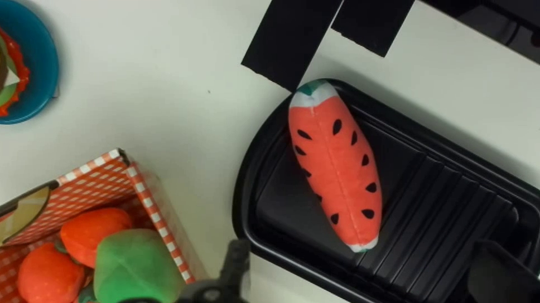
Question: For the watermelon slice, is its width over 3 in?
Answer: no

